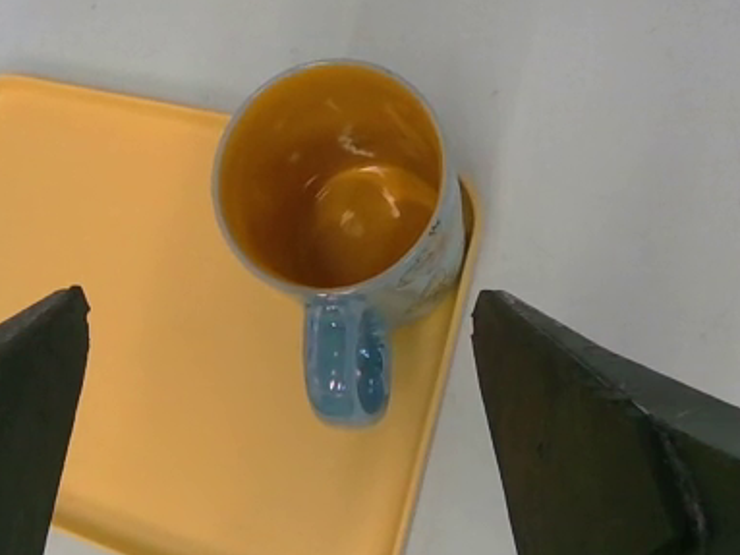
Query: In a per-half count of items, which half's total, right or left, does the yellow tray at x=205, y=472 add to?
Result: left
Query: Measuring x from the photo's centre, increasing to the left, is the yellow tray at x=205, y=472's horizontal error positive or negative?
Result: positive
